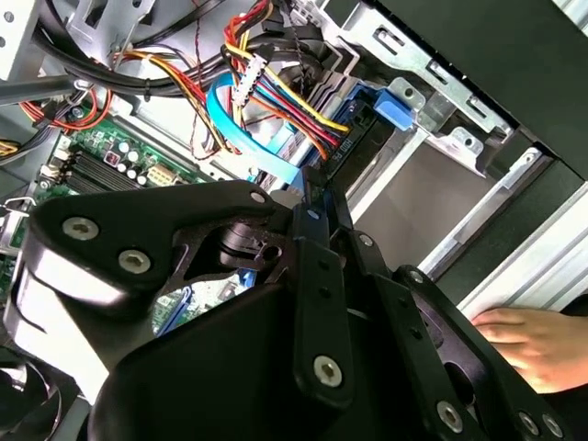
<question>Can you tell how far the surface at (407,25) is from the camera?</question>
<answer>128 mm</answer>
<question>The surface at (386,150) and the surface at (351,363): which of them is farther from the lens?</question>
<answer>The surface at (386,150)</answer>
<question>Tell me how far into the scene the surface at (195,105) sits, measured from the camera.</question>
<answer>227 mm</answer>
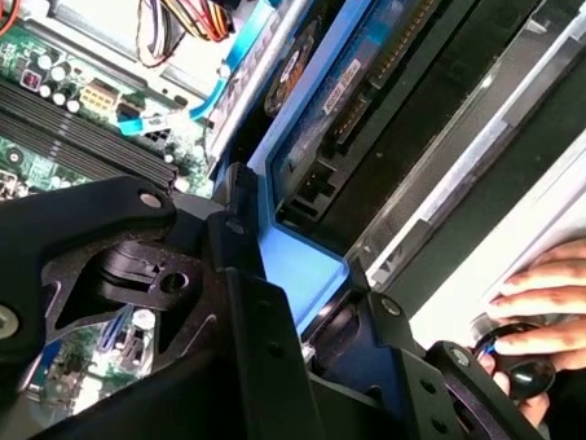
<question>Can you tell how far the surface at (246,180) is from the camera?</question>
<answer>155 mm</answer>
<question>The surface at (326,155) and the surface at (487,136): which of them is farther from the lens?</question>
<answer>The surface at (487,136)</answer>
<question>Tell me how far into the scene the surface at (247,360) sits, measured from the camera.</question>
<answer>76 mm</answer>
